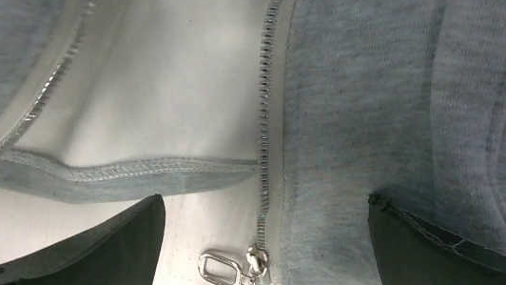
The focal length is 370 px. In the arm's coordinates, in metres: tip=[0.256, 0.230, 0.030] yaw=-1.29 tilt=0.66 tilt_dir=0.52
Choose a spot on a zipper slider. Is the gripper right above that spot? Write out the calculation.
Zipper slider: pixel (256, 256)
Where the gripper would land: (271, 189)
Error right in the image: about -0.009 m
Error up in the image: about -0.038 m
Image right, in the arm's axes = (cos(yaw), sin(yaw)) = (cos(-1.29), sin(-1.29)) = (0.277, -0.961)
Image up, in the arm's axes = (-sin(yaw), cos(yaw)) = (0.961, 0.277)
Move = error right * image right + error up * image up = -0.009 * (0.277, -0.961) + (-0.038) * (0.961, 0.277) = (-0.039, -0.002) m
Target = tip + move = (0.256, 0.230) + (-0.039, -0.002) = (0.217, 0.228) m
Length of the move = sqrt((-0.039)^2 + (-0.002)^2) = 0.039 m
Lined up (within 0.02 m)? 0.039 >= 0.02, so no
